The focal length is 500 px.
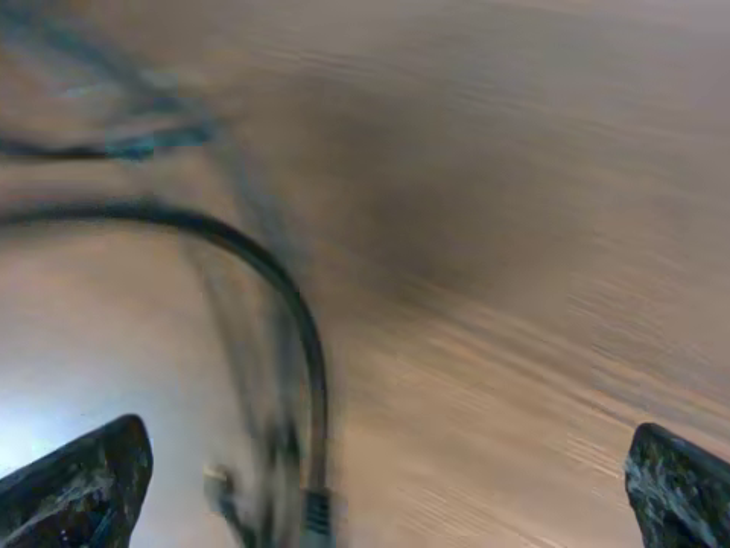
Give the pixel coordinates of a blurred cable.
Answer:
(306, 329)

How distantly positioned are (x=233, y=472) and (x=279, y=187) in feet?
0.638

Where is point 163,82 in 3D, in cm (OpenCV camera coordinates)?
(-17.9, -17.1, 44.9)

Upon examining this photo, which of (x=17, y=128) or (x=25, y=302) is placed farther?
(x=17, y=128)

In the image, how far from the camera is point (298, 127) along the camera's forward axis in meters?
0.385

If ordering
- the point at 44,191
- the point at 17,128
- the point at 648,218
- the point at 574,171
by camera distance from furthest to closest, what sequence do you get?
the point at 17,128 > the point at 44,191 > the point at 574,171 > the point at 648,218

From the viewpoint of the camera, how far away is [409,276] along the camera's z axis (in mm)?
311

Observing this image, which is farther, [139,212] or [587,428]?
[139,212]

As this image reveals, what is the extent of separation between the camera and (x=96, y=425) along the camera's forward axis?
0.332 meters

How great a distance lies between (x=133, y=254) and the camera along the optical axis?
0.380m

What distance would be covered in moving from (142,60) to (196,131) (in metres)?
0.123

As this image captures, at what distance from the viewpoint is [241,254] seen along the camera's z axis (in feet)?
1.156

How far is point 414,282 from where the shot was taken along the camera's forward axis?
1.012 feet

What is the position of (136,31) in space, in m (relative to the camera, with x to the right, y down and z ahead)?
(-0.223, -0.237, 0.491)

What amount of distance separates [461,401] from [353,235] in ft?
0.425

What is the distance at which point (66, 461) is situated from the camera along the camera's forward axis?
0.077 meters

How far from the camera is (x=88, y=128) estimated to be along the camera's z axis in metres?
0.452

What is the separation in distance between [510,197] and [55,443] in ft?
1.109
